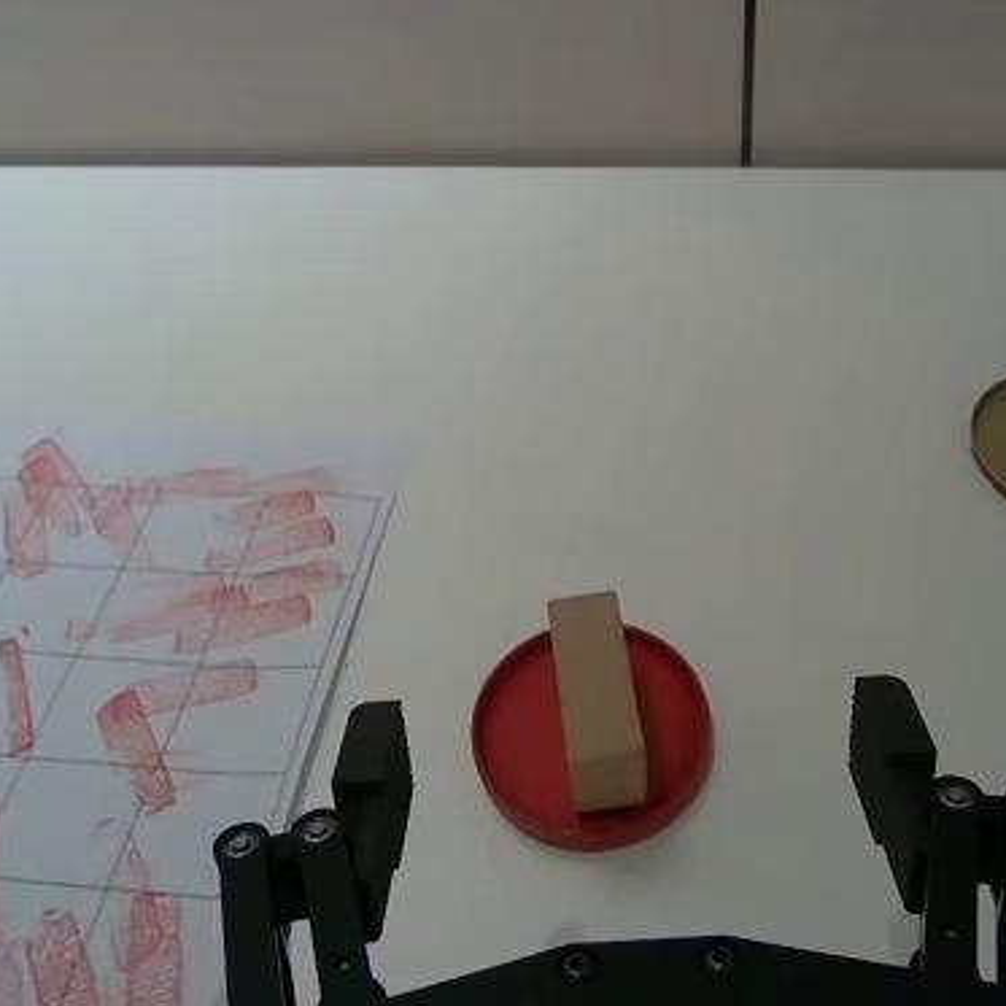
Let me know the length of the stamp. 5.4 cm
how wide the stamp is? 1.7 cm
